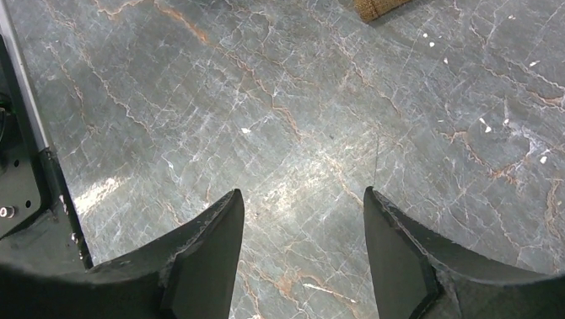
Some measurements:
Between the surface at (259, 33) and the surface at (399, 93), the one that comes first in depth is the surface at (399, 93).
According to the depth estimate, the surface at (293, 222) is 0.233 meters from the camera.
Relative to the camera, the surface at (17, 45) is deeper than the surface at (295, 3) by 0.112 meters.
